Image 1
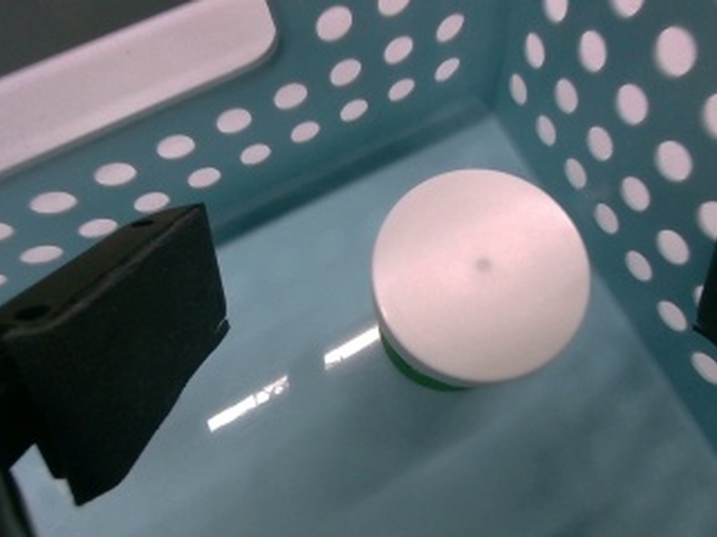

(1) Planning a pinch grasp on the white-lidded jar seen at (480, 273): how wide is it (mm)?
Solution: 39
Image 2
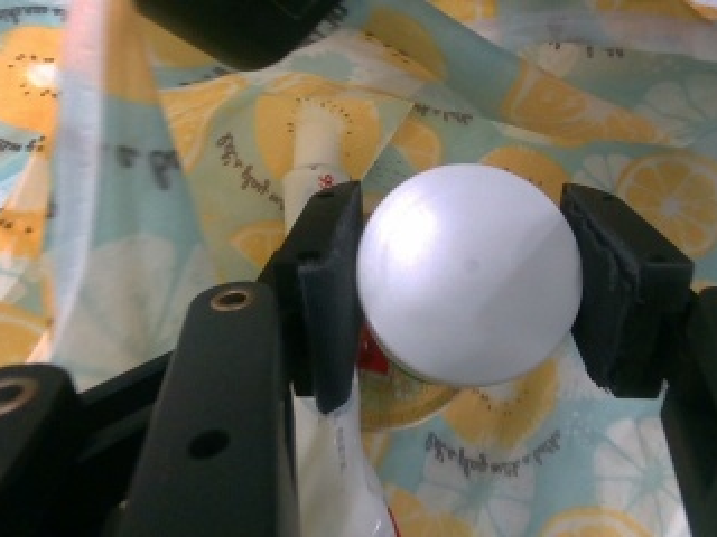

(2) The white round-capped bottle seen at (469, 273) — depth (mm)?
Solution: 76
